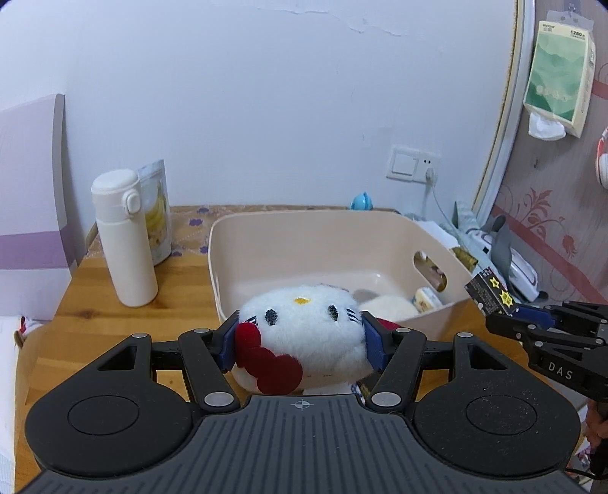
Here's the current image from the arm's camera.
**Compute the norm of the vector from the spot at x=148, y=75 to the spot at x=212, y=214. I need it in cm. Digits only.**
33.7

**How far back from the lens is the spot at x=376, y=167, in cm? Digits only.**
68.2

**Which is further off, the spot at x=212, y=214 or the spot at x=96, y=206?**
spot at x=212, y=214

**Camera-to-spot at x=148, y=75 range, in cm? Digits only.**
42.7

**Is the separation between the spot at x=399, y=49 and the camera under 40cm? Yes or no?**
No.

